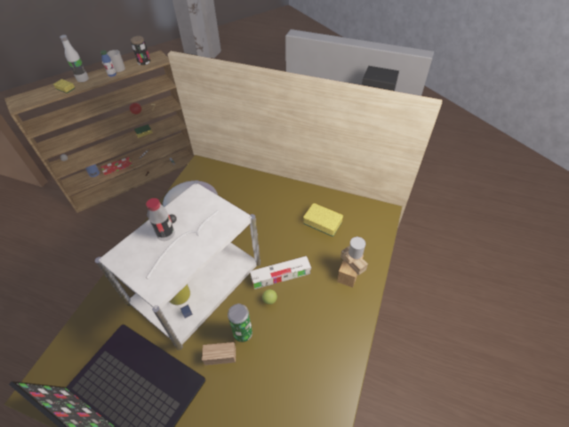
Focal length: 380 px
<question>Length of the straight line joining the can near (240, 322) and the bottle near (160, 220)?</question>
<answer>around 322 mm</answer>
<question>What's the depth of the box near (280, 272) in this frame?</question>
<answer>around 1151 mm</answer>
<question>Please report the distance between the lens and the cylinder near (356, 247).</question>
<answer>around 1051 mm</answer>
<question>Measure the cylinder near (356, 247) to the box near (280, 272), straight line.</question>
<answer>around 249 mm</answer>
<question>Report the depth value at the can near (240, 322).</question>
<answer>around 956 mm</answer>
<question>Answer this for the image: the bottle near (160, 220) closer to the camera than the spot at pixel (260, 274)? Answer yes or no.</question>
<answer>yes</answer>
